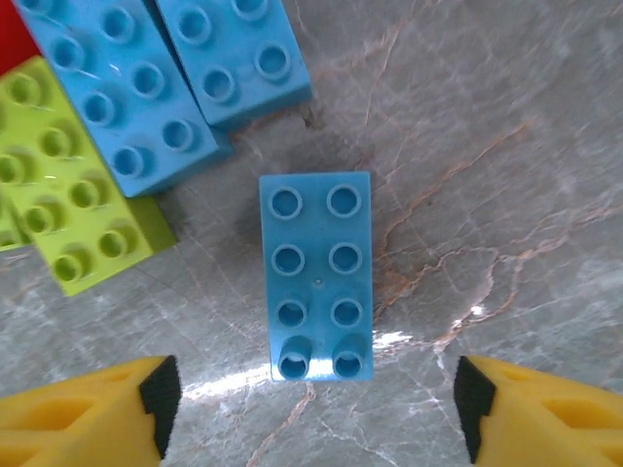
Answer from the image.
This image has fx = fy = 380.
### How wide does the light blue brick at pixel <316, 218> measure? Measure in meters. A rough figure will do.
0.03 m

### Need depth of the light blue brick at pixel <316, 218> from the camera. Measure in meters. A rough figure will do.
0.11 m

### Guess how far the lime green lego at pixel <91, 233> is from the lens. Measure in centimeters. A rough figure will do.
11 cm

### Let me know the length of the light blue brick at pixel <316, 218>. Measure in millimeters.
62 mm

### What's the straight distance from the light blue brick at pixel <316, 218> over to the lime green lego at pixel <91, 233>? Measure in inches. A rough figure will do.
3 in

